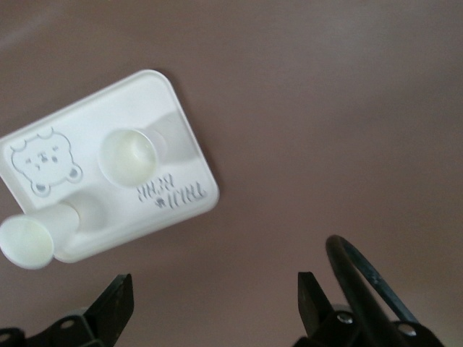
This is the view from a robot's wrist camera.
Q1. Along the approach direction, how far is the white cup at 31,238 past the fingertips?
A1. Around 8.2 in to go.

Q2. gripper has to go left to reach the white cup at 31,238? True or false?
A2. true

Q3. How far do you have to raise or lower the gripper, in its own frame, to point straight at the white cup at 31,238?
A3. You'd move 2.0 in down.

